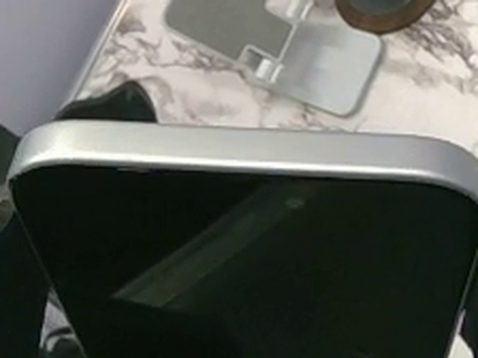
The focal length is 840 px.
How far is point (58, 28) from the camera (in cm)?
82.1
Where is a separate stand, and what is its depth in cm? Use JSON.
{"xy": [295, 56], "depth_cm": 65.9}
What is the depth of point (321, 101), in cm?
63.1
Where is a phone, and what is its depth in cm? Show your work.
Position in the image: (263, 284)
Edge pixels: (59, 296), (458, 315)
Size in the image = sqrt((458 - 59)^2 + (315 - 296)^2) = 399 px
Physical size ≈ 6.7 cm
Depth = focal length * physical size / size in the image = 840 * 6.7 / 399 = 14.1 cm
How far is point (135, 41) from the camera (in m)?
0.78
